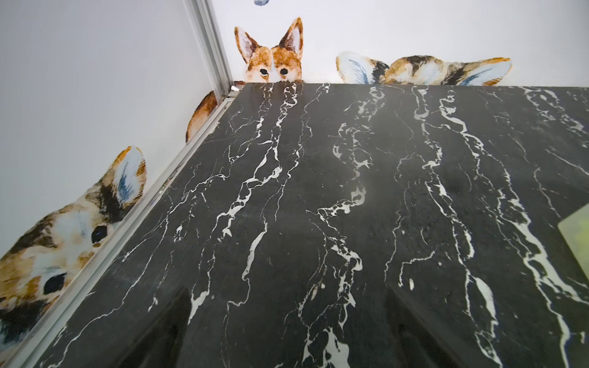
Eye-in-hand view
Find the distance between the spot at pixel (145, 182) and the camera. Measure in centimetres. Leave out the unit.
33.6
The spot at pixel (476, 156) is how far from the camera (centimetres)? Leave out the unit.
25.4
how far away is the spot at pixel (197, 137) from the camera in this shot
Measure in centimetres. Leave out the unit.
37.5
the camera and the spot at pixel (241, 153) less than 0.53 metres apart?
Yes
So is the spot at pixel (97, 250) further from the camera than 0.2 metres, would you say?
Yes
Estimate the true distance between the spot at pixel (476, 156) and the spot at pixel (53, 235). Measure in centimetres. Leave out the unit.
50.8
